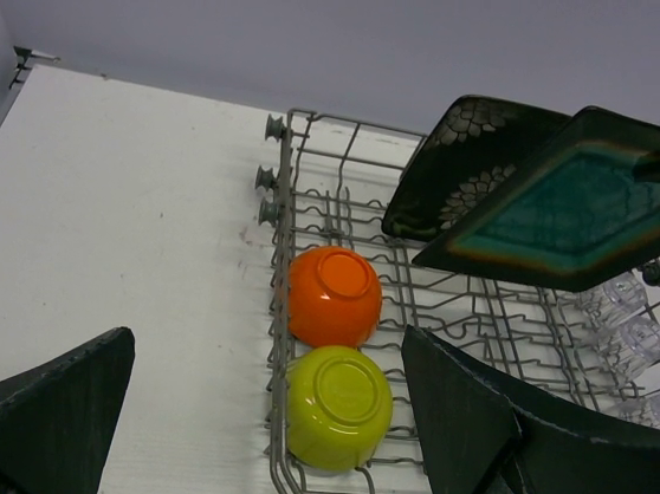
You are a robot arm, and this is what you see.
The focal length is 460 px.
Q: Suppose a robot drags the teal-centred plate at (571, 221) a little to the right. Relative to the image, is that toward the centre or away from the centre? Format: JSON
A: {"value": "away from the centre"}
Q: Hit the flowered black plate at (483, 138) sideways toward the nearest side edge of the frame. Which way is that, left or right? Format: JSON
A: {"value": "right"}
